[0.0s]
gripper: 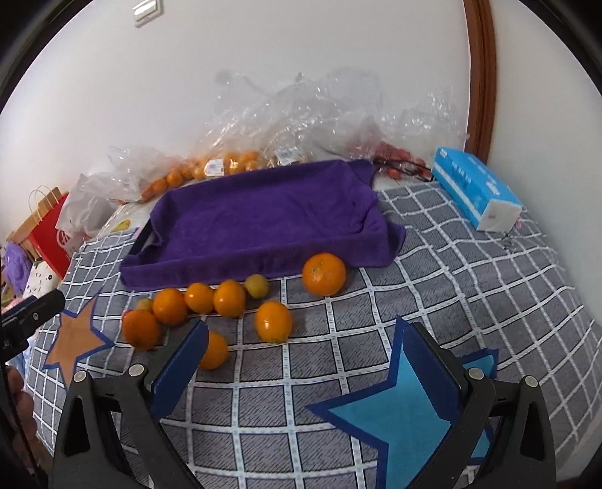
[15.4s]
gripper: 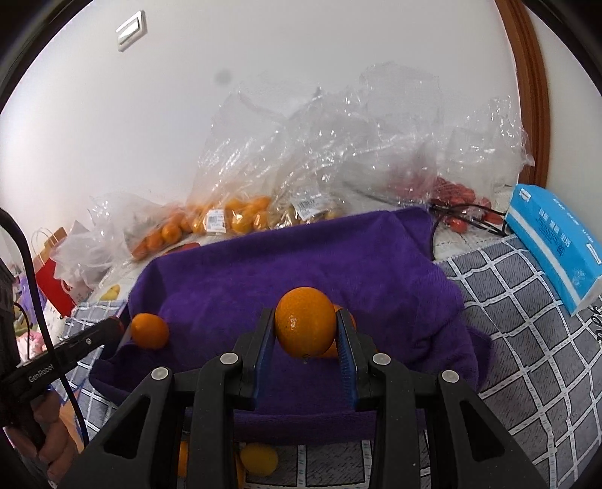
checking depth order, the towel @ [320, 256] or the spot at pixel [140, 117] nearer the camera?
The towel @ [320, 256], by the look of it.

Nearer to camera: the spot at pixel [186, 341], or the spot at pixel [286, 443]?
The spot at pixel [286, 443].

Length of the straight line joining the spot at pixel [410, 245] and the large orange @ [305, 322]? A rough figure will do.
Somewhere around 14 cm.

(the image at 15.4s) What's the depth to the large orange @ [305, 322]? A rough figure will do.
It's roughly 10 cm from the lens.

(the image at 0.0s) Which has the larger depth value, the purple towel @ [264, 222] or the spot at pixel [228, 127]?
The spot at pixel [228, 127].

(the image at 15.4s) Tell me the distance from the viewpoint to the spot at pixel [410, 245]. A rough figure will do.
It's 19 cm away.

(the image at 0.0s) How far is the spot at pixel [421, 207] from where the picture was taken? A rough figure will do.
Approximately 30 cm.

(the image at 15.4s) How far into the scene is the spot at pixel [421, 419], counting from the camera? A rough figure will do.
Approximately 9 cm.

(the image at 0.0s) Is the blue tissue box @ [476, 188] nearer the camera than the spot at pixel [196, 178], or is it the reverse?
That's the blue tissue box @ [476, 188].

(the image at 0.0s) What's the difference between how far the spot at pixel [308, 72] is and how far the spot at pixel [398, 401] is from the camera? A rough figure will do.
25 cm, approximately.

